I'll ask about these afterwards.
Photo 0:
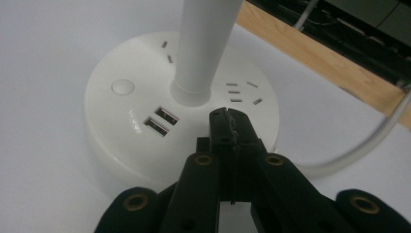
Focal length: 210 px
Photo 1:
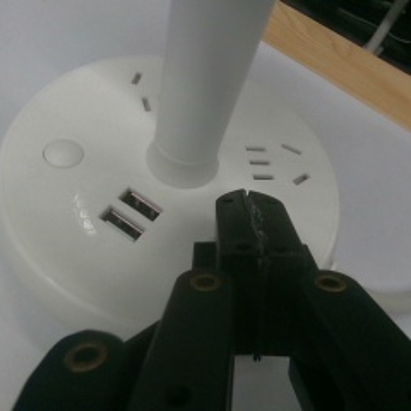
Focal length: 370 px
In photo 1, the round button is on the left.
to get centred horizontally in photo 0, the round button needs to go right.
